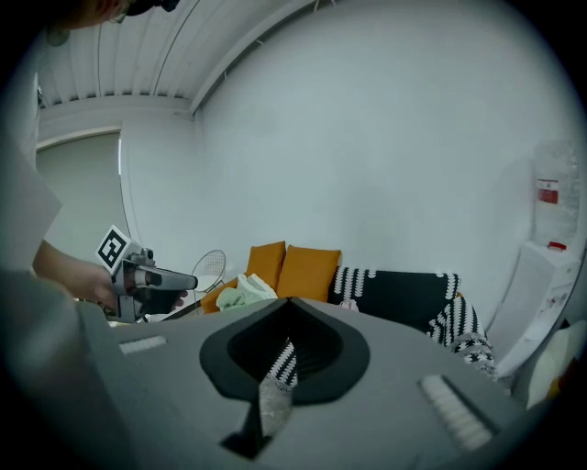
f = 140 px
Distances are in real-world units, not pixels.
Question: Distance from point (242, 144) to point (314, 291)? No need to be exact. Say it as you would aloud.
Answer: one thousand four hundred thirty-seven millimetres

Question: Distance from point (182, 179) to point (357, 155)? No need to be exact. Say it as you would aloud.
Answer: two thousand seventy-three millimetres

Question: Distance from point (406, 290) to point (164, 235)? No need to be exact. Say it as you would aloud.
Answer: two thousand three hundred ninety-six millimetres

Question: Point (314, 291) or point (182, 179), farther from camera?
Answer: point (182, 179)

Question: hey which is further back, point (406, 290) or point (164, 235)
Answer: point (164, 235)

